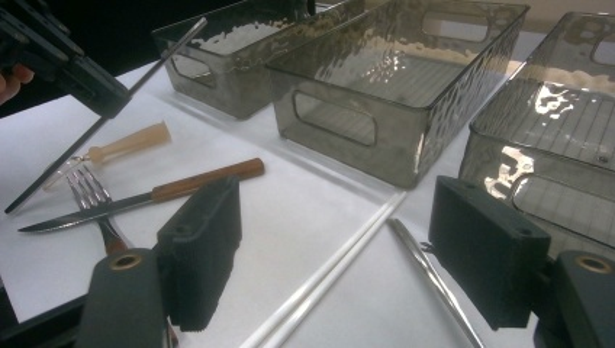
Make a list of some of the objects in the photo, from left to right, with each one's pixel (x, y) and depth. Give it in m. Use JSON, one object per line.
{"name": "metal fork", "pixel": [87, 190], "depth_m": 0.286}
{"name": "clear gray plastic bin", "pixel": [222, 67], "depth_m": 0.319}
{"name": "wooden handled knife", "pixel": [250, 168], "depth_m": 0.281}
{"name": "white chopstick", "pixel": [283, 322], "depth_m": 0.185}
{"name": "clear gray plastic bin", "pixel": [382, 93], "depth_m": 0.376}
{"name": "silver metal utensil", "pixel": [432, 276], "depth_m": 0.197}
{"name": "clear gray plastic bin", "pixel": [544, 145], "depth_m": 0.283}

